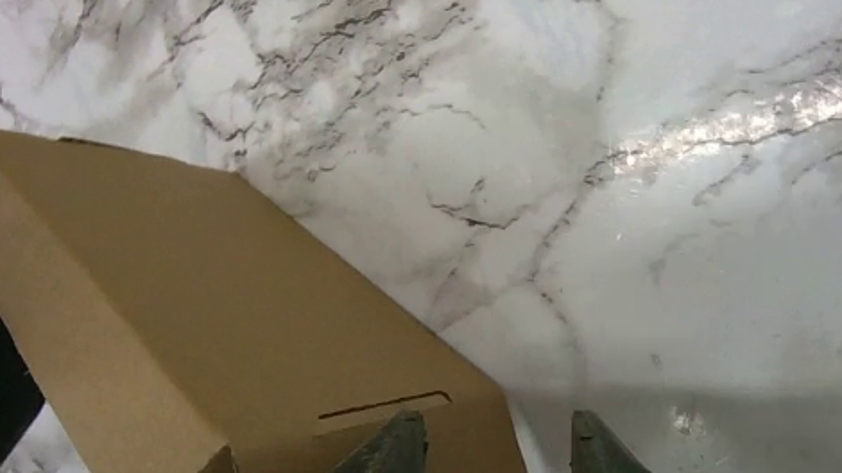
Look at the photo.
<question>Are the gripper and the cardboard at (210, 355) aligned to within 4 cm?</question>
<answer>Nope.</answer>
